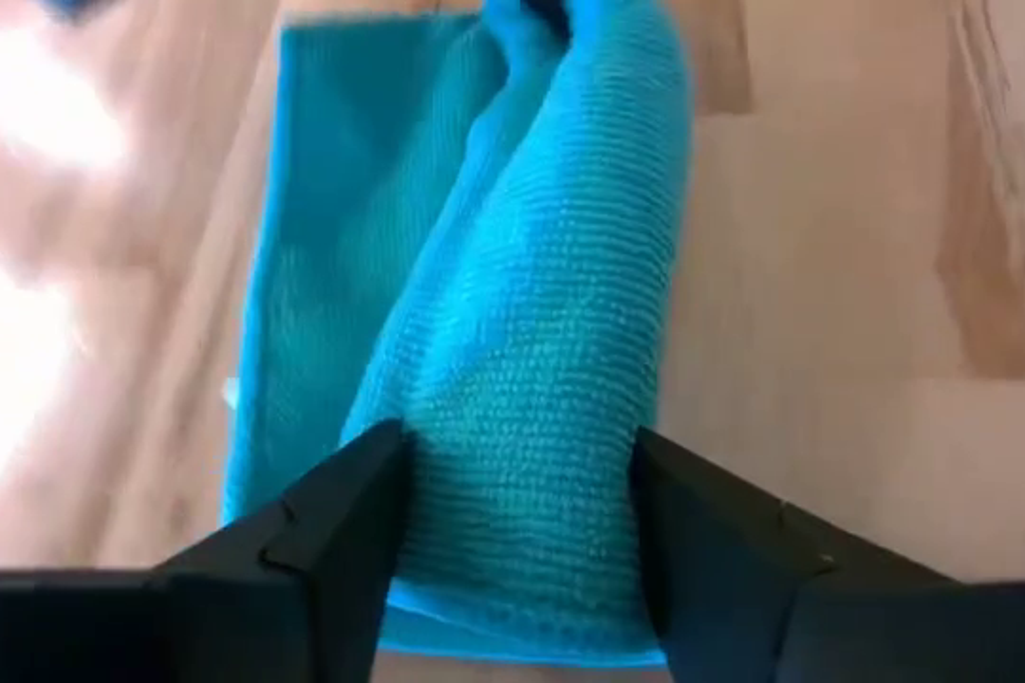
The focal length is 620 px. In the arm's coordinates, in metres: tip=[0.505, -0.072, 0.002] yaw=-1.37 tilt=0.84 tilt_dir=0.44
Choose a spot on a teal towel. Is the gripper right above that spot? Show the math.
Teal towel: pixel (536, 323)
Going straight down, the gripper lands at: (521, 454)
Gap right in the picture ≈ 0.006 m
Gap up in the picture ≈ 0.018 m
Picture right, in the arm's axes = (cos(yaw), sin(yaw)) = (cos(-1.37), sin(-1.37)) = (0.199, -0.980)
Picture up, in the arm's axes = (-sin(yaw), cos(yaw)) = (0.980, 0.199)
Move = gap right · picture right + gap up · picture up = 0.006 · (0.199, -0.980) + 0.018 · (0.980, 0.199) = (0.019, -0.002) m
New position = tip + move = (0.505, -0.072) + (0.019, -0.002) = (0.524, -0.074) m
Length of the move = √(0.019² + (-0.002)²) = 0.019 m
Lined up (within 0.02 m)? 0.019 < 0.02, so yes
